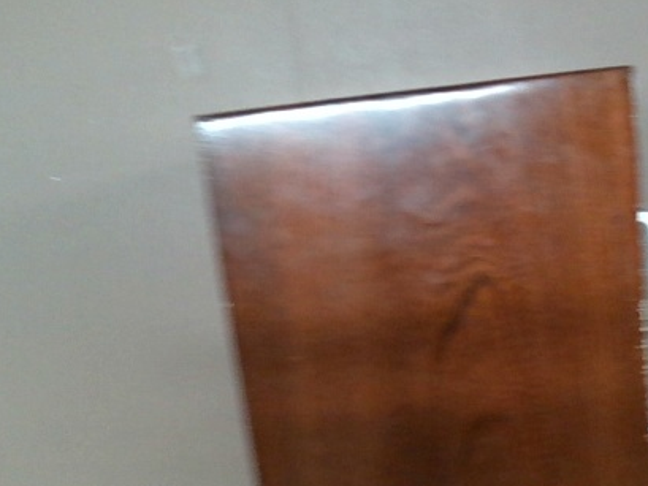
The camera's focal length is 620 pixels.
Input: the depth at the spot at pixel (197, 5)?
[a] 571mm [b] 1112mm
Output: a
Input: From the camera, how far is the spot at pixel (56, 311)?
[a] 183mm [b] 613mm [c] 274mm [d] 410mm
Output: b
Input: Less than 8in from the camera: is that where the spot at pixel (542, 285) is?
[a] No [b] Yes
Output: a
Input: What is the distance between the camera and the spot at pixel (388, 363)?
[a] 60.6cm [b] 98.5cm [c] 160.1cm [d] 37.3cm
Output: d
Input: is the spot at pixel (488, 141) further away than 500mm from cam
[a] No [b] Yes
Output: a
